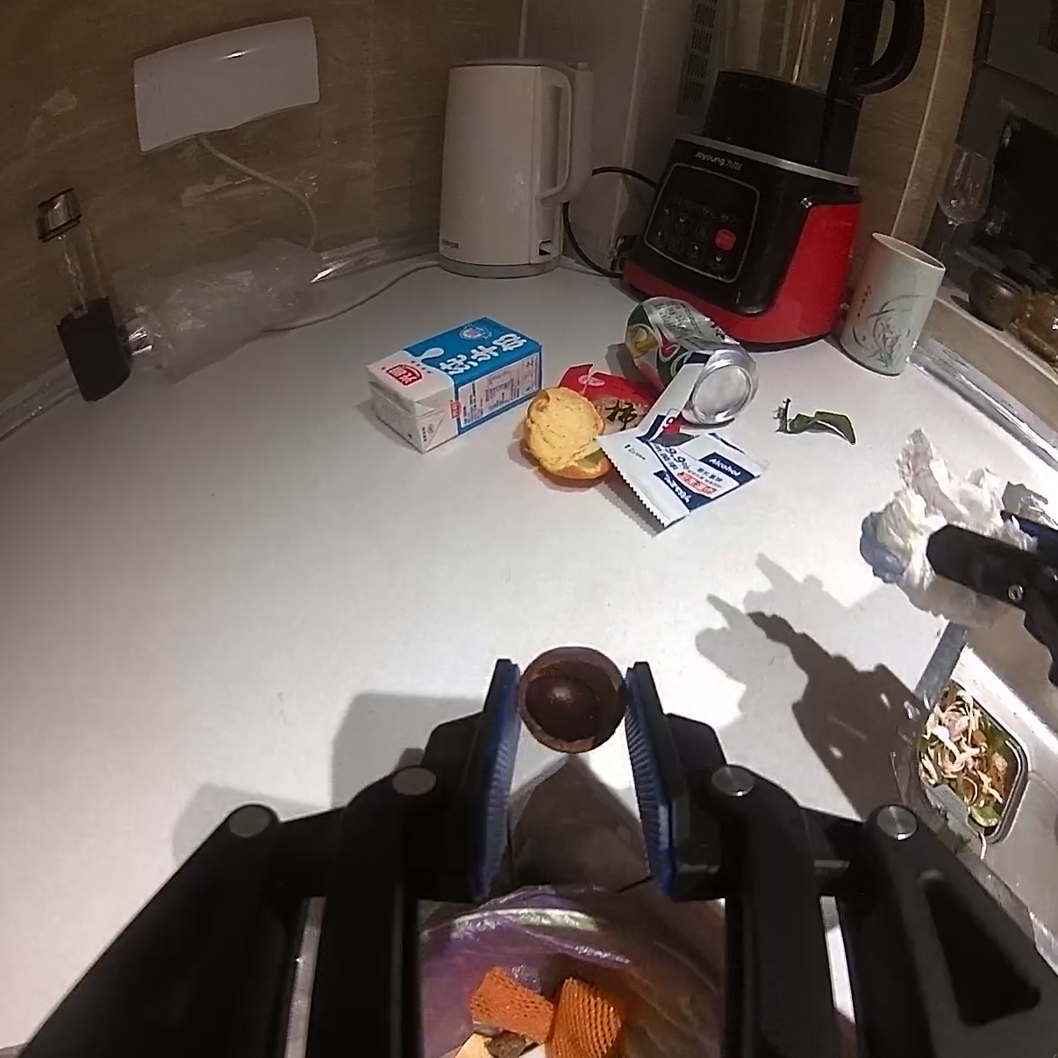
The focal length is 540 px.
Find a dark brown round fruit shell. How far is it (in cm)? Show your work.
Location: (572, 697)
Opposite edges: (571, 646), (571, 754)
Size in pixels = 754 - 646 = 108 px
Actual size ~ 2.5 cm
Distance = focal length * actual size / size in pixels = 540 * 2.5 / 108 = 12.5 cm
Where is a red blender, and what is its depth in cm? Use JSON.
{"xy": [754, 237], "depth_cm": 39.8}
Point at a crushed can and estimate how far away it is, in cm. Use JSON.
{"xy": [694, 354], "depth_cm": 33.5}
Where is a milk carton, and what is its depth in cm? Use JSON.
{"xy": [456, 382], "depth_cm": 32.0}
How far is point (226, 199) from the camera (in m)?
0.38
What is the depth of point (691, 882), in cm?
6.4
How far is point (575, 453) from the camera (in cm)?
31.9
